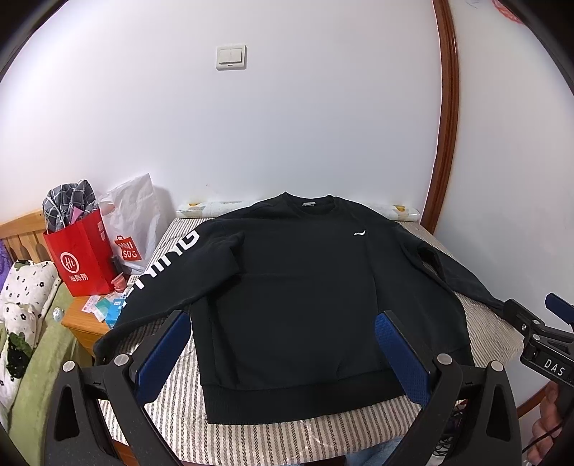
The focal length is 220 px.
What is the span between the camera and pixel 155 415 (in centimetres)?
18.8

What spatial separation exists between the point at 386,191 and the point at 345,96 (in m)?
0.38

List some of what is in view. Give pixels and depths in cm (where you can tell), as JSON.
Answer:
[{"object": "striped table cover", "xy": [179, 386], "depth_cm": 23.5}, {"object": "wooden nightstand", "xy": [85, 326]}, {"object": "red paper bag", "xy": [79, 258]}, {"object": "black sweatshirt", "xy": [297, 286], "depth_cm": 42.7}, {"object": "white shopping bag", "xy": [132, 222], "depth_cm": 55.5}]

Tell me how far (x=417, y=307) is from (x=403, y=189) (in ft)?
1.82

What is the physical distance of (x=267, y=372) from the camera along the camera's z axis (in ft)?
0.89

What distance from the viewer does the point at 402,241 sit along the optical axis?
57.0 cm

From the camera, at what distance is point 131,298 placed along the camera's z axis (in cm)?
36.3

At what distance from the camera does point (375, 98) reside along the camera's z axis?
56.4 cm

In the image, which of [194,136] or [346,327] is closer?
[346,327]

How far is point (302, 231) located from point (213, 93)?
499 millimetres

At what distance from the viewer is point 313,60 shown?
0.49m

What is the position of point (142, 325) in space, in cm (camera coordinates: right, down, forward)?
(-23.1, 12.6, 29.1)

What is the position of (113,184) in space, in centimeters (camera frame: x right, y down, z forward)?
(-62.1, -23.2, 60.0)

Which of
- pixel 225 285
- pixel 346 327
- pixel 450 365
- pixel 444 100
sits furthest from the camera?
pixel 444 100

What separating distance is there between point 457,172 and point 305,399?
35.86 inches

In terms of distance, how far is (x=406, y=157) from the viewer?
0.68 m

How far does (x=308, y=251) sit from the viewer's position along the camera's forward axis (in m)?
0.53

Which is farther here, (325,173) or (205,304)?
(325,173)
